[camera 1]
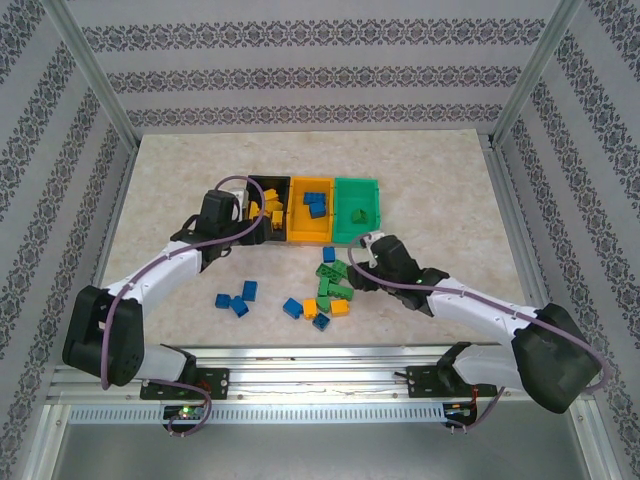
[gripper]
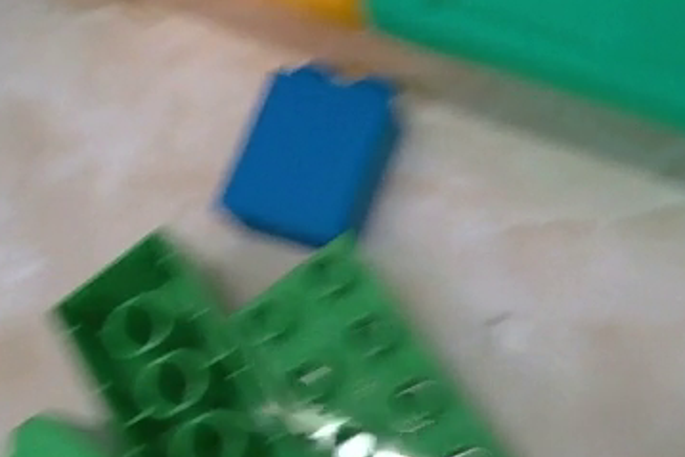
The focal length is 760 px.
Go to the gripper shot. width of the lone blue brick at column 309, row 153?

~0.033 m.

